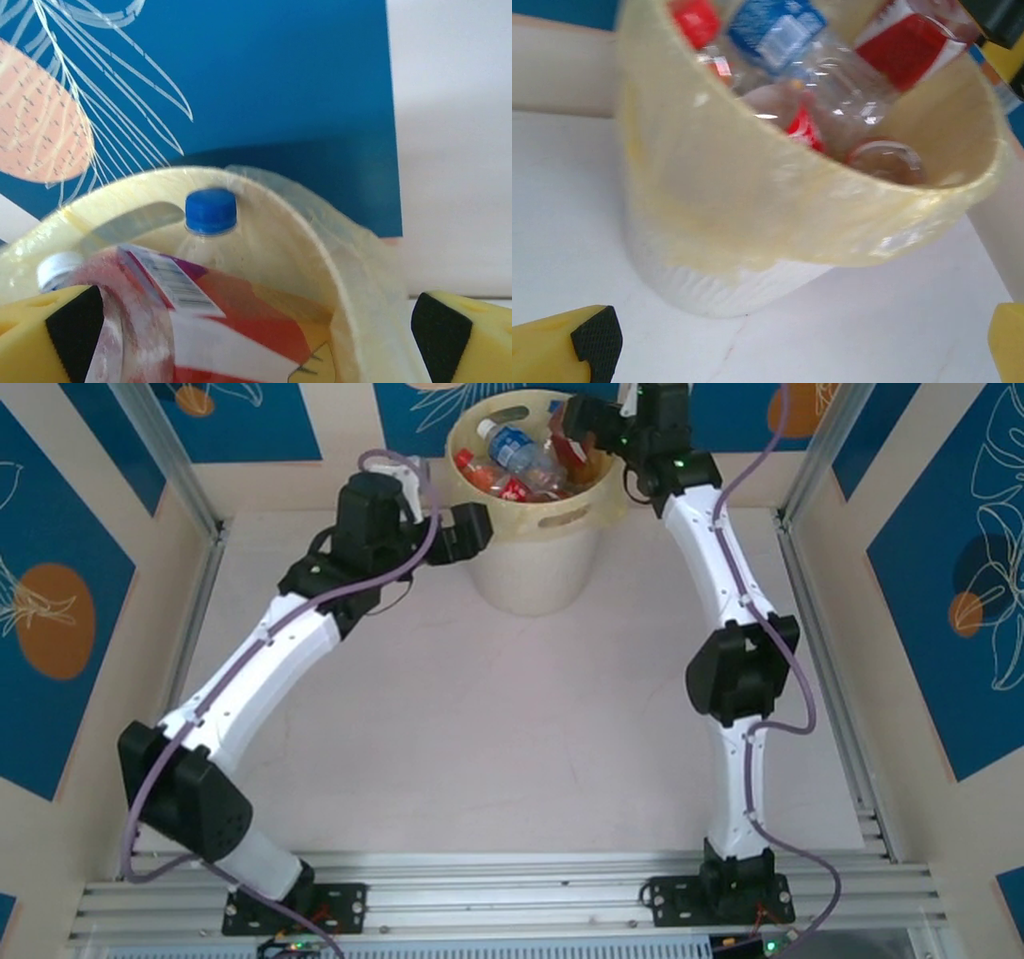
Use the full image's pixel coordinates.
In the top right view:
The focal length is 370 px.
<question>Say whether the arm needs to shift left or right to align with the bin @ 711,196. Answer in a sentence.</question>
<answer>The bin @ 711,196 is positioned to the gripper's left.</answer>
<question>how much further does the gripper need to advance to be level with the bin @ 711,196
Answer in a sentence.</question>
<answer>Measured along the approach axis, the fingertips are short of the bin @ 711,196 by 9.3 cm.</answer>
